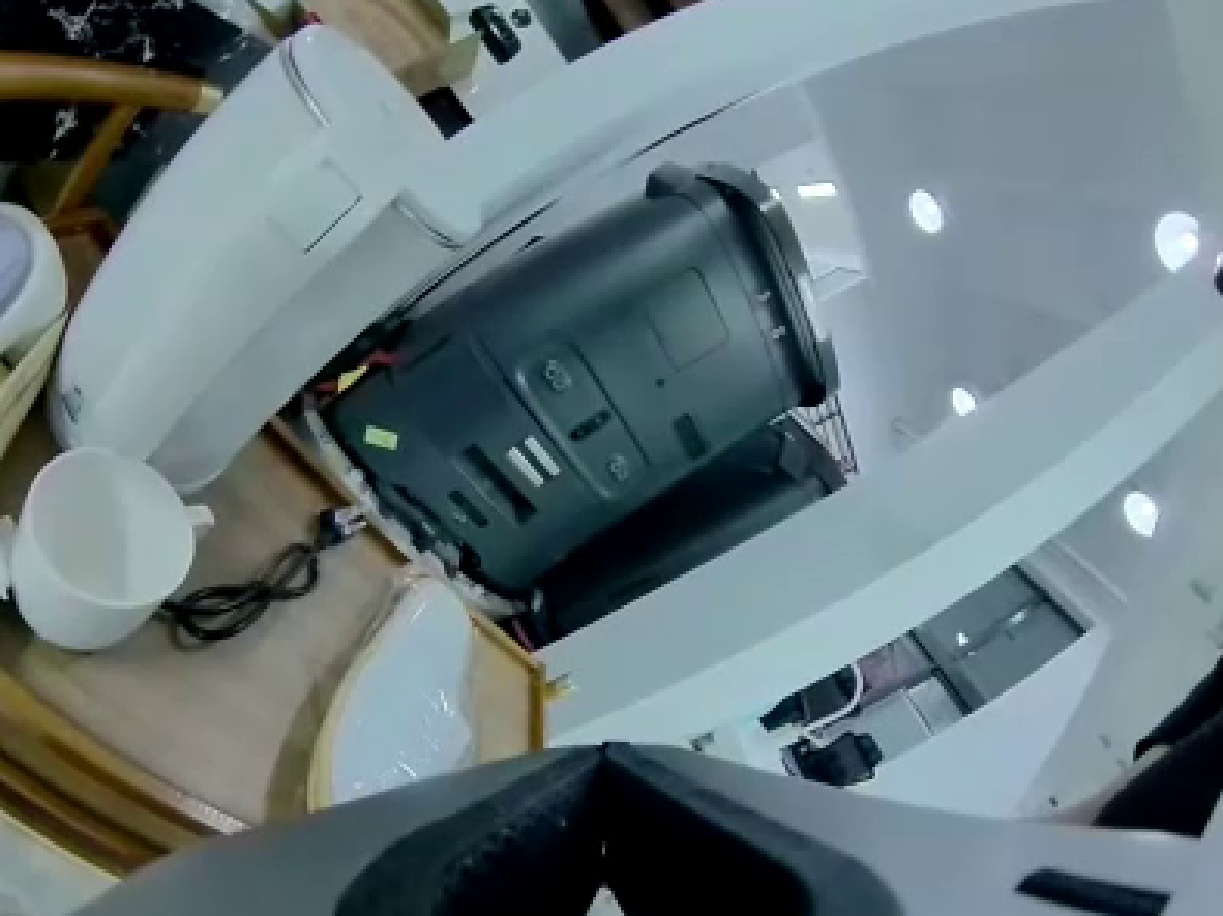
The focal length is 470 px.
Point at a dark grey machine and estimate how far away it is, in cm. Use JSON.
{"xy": [532, 411], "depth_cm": 84.1}
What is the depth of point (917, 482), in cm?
80.9
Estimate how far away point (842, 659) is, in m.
0.843
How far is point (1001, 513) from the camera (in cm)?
69.2
